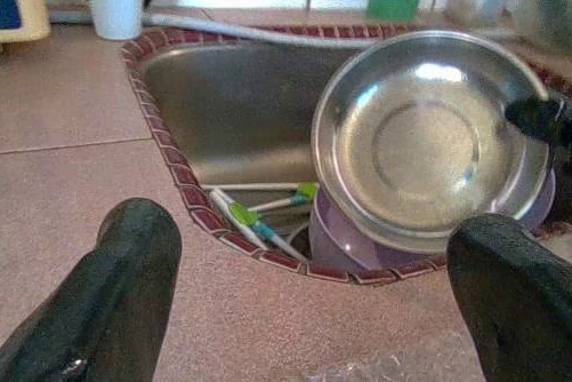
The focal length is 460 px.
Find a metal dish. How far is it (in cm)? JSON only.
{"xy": [417, 149], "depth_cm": 34.8}
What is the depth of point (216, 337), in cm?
17.0
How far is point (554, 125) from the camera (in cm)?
28.0
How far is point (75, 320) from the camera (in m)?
0.06
